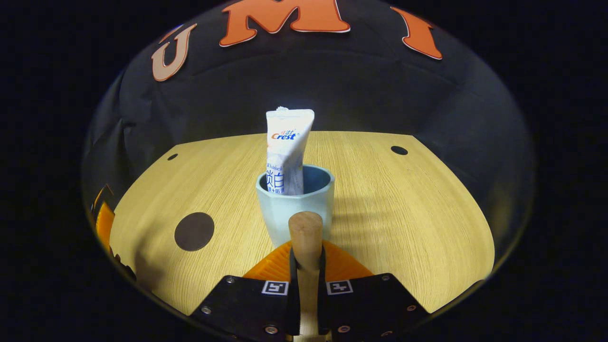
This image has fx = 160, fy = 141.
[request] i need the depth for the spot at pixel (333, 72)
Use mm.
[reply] Around 335mm
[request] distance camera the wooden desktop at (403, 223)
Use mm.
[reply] Around 191mm
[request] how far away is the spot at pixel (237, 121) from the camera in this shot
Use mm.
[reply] Around 491mm
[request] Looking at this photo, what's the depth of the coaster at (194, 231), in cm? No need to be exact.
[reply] Around 19cm
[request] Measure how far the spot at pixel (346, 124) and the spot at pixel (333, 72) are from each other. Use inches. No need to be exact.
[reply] Around 8in
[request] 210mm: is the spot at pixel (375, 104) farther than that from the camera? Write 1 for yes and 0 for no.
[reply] 1
